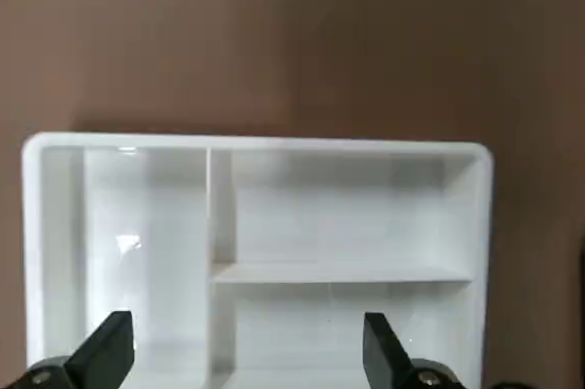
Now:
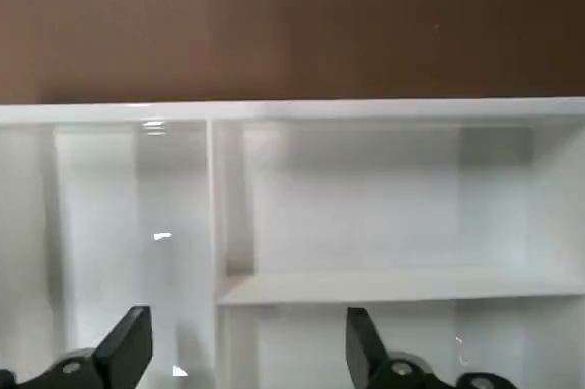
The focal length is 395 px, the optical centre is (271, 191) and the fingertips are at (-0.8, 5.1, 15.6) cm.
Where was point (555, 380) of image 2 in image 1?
[452, 339]
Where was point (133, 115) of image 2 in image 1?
[152, 143]
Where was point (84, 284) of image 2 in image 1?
[102, 268]
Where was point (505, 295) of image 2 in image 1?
[419, 280]
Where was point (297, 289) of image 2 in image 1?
[270, 273]
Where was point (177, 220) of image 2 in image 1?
[178, 221]
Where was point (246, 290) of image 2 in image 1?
[230, 274]
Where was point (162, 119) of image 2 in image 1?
[173, 146]
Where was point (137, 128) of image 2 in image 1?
[151, 150]
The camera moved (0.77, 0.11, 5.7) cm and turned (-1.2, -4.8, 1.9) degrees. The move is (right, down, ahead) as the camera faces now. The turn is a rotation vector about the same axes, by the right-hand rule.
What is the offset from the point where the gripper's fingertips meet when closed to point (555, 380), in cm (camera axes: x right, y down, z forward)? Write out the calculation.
In image 1: (452, 339)
Lens distortion: small
Corrected for the turn = (452, 339) rotated by (1.2, 4.8, -1.9) degrees = (497, 329)
Parallax in x = 497 - 555 = -58 px
Pixels from centre = 497 - 271 = 226 px
Depth = (focal length × move right - pixels from centre × move ahead) / parallax = (395 × 0.77 - 226 × 5.7) / (-58) = (304.15 - 1288.2) / (-58) = -984.05 / (-58) = 17.0 cm
Right of the camera ≈ 12.4 cm
Down from the camera ≈ 8.3 cm
From the fingertips = (right, down, depth) - fingertips = (12.4, 8.3, 17.0) - (-0.8, 5.1, 15.6) = (13.2, 3.2, 1.4) cm
Is that point where the fingertips would close? no
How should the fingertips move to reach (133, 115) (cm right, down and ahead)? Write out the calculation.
In image 1: (152, 143)
Lens distortion: small
Corrected for the turn = (152, 143) rotated by (1.2, 4.8, -1.9) degrees = (185, 139)
Parallax in x = 185 - 133 = 52 px
Pixels from centre = 185 - 271 = -86 px
Depth = (focal length × move right - pixels from centre × move ahead) / parallax = (395 × 0.77 - (-86) × 5.7) / 52 = (304.15 - (-490.2)) / 52 = 794.35 / 52 = 15.3 cm
Right of the camera = (x - centre x) × depth / focal length = (133 - 271) × 15.3 / 395 = -5.3 cm
Down from the camera = (y - centre y) × depth / focal length = (115 - 191) × 15.3 / 395 = -2.9 cm
From the fingertips = (right, down, depth) - fingertips = (-5.3, -2.9, 15.3) - (-0.8, 5.1, 15.6) = (-4.5, -8.0, -0.3) cm
Is that point where the fingertips would close? no
